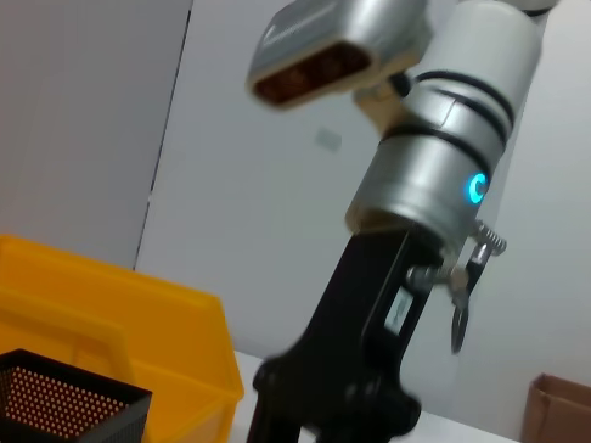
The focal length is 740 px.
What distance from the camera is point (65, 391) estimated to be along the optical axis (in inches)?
13.65

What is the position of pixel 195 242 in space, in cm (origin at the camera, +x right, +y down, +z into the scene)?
(-12.1, 2.6, 89.2)

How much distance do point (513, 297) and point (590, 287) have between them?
0.820ft

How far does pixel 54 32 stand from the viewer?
656 millimetres

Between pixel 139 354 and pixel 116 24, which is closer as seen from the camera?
pixel 139 354

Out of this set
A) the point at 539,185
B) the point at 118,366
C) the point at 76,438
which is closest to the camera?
the point at 76,438

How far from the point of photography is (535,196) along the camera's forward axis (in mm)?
2528

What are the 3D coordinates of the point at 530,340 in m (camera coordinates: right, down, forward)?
(0.807, 0.408, 2.557)

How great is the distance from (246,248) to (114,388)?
0.54 m

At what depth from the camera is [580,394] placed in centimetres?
250.5

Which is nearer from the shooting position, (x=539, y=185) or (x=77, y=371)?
(x=77, y=371)

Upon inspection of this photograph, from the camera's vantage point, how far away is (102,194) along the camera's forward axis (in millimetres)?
792

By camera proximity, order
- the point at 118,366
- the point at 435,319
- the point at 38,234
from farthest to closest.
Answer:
the point at 435,319 > the point at 38,234 > the point at 118,366

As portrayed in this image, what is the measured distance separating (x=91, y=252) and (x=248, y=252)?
0.18m

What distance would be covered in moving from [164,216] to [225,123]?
0.442 feet

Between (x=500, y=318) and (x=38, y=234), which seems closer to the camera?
(x=38, y=234)

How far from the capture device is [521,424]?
2564 millimetres

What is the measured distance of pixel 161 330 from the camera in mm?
526

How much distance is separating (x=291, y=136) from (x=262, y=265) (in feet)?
0.51

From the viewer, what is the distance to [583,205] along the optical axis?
2.50 m

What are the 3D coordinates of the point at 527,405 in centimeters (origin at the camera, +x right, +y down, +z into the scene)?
(78.7, 62.7, 253.7)

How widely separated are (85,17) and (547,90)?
82.54 inches

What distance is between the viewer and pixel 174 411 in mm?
515
